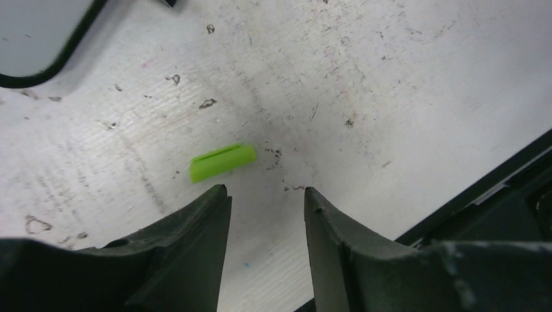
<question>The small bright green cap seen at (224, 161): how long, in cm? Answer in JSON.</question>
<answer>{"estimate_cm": 4.3}</answer>
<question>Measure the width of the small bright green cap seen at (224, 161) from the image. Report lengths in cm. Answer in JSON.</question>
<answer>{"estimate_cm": 1.5}</answer>
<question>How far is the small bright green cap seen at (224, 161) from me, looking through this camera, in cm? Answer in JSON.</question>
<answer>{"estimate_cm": 17.5}</answer>
